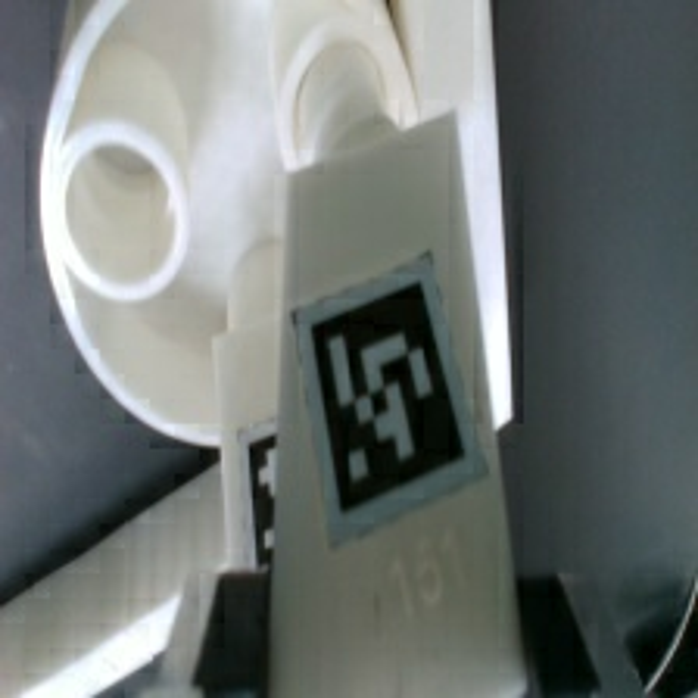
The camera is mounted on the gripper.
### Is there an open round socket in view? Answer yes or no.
Yes

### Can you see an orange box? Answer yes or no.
No

